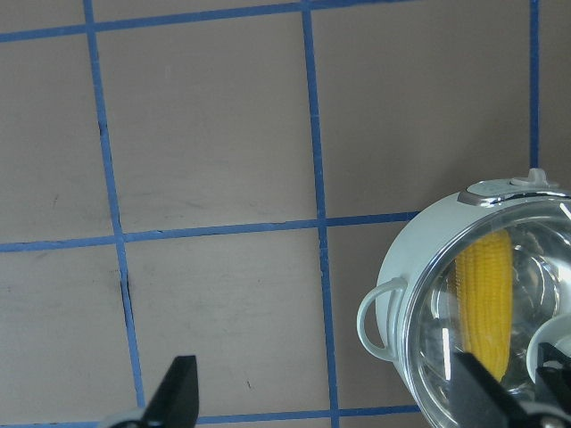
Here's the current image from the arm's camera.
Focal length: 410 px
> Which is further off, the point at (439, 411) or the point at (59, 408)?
point at (59, 408)
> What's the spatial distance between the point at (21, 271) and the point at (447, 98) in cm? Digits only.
53.9
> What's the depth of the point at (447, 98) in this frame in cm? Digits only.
45.5
